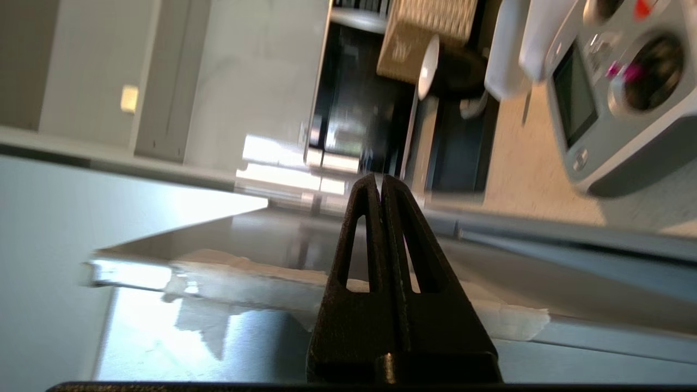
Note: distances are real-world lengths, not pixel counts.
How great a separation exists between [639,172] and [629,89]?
6.0 centimetres

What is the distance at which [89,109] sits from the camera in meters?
1.22

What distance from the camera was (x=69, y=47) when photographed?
1.21 m

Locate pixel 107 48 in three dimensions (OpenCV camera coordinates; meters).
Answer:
(-0.851, -0.518, 1.224)

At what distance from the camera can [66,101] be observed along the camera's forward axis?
1214 millimetres

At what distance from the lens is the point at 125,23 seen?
1230 mm

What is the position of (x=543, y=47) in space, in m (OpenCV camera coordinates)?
(0.202, -0.154, 0.361)

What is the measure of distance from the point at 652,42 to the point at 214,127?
1.30 m

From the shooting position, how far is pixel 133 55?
48.48 inches

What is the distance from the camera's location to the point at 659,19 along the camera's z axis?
0.765 feet

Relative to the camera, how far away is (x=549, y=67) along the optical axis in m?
0.35

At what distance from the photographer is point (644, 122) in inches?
8.93

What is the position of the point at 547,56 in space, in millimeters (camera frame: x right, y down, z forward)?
(204, -144, 357)

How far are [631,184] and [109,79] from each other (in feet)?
4.87

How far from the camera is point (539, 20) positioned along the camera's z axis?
14.37 inches
